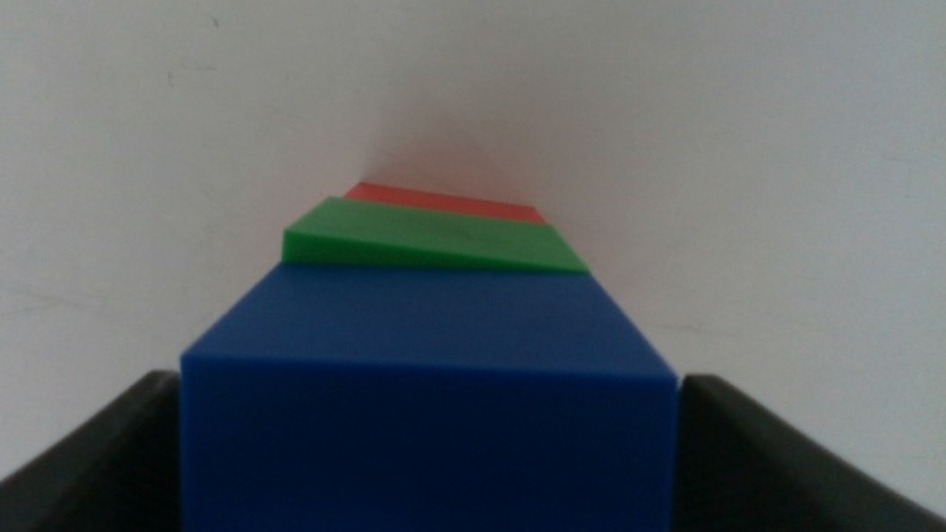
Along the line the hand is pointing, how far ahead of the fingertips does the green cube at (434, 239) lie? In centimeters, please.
Depth-wise, along the approach, the green cube at (434, 239) lies in front of the fingers by 5cm.
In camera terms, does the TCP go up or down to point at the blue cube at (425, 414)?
For the fingers to point right at the blue cube at (425, 414), the wrist-cam view says move up.
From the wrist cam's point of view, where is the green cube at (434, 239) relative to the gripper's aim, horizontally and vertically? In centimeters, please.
In its own frame, the gripper should go toward the green cube at (434, 239) by 0cm right and 1cm up.
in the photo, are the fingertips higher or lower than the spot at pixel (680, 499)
The fingertips are higher in the photo.
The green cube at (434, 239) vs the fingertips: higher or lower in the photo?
The green cube at (434, 239) is higher in the photo.
